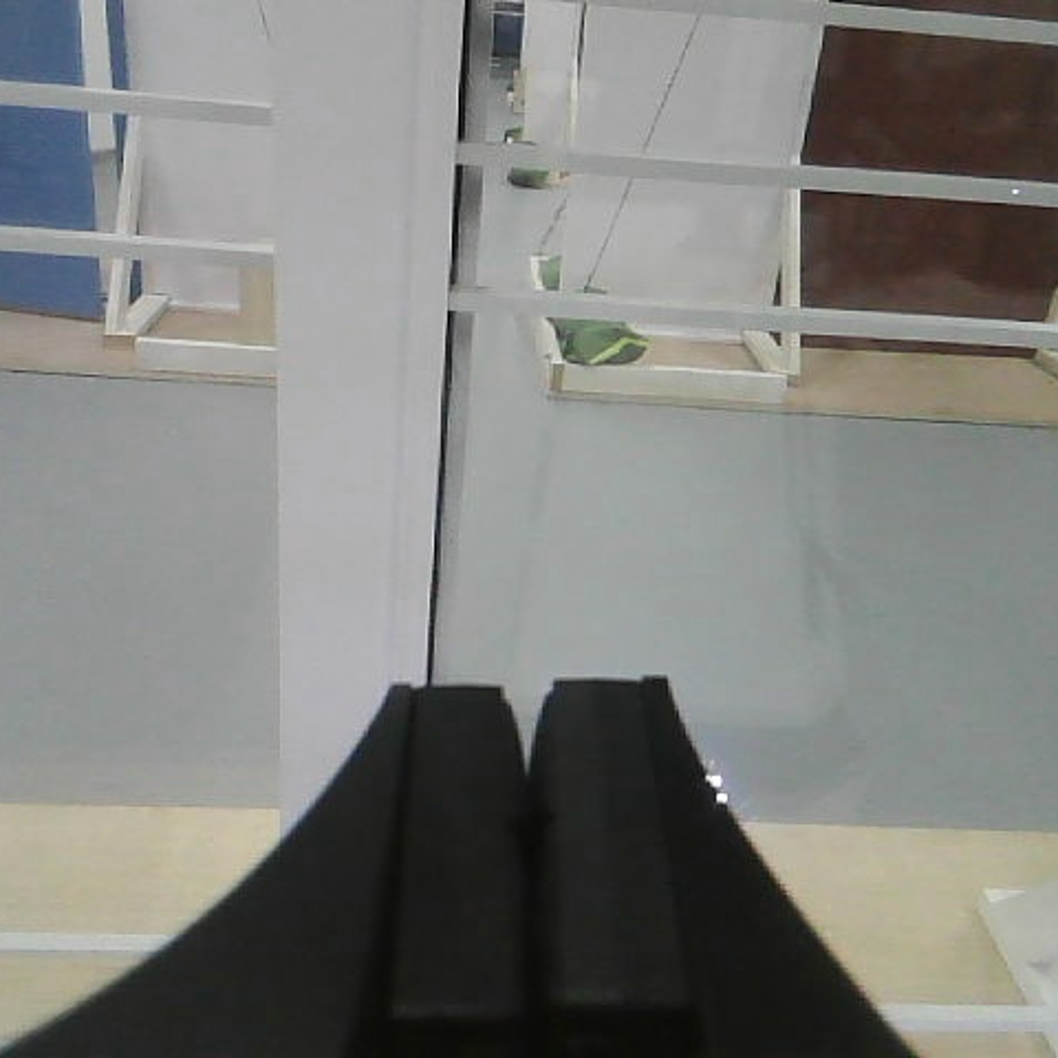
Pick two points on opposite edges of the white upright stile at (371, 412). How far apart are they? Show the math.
Actual span ≈ 7.6 cm
Edge pixels: (278, 412), (439, 412)
Span in the image = 439 - 278 = 161 px
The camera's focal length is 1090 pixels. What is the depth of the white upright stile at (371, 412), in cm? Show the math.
Depth = focal length × actual span / span in the image = 1090 × 7.6 / 161 = 51.5 cm
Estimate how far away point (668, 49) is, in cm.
46.9
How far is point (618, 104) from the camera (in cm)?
47.8
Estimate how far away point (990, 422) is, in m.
0.545
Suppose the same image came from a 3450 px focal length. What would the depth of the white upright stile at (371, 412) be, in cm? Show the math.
Depth = focal length × actual span / span in the image = 3450 × 7.6 / 161 = 162.9 cm
